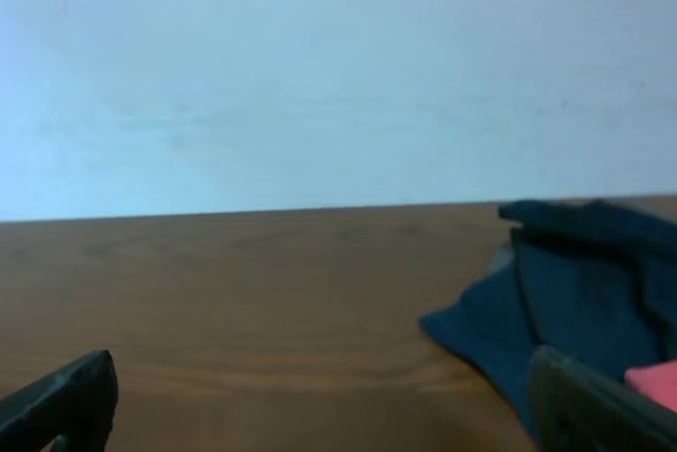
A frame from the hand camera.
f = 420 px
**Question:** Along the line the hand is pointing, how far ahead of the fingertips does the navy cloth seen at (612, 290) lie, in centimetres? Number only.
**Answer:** 20.0

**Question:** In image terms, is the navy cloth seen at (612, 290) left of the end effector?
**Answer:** nope

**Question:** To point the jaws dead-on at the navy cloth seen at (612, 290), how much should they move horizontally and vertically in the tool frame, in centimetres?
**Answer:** 22.5 to the right, 10.3 down

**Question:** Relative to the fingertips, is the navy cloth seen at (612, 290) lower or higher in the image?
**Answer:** higher

